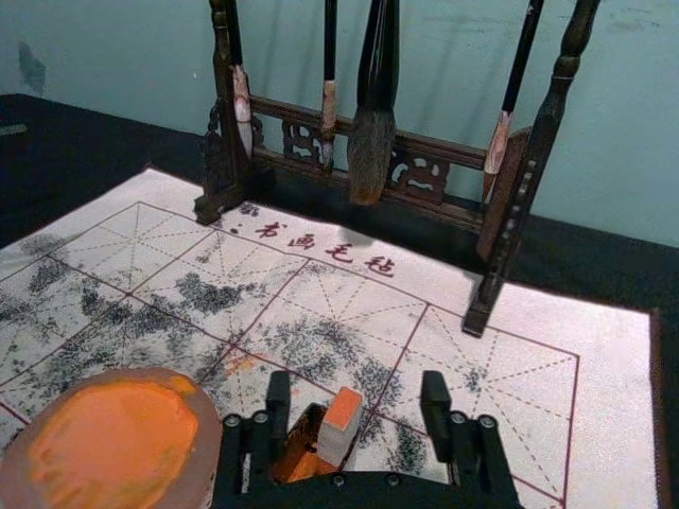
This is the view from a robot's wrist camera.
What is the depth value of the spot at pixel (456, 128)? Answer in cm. 39.2 cm
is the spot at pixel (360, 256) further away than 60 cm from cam No
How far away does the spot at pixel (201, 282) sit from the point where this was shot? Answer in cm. 32.2 cm
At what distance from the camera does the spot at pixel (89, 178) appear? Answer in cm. 45.0 cm
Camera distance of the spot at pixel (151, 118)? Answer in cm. 57.1 cm
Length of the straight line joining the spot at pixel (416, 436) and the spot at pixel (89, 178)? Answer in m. 0.426 m
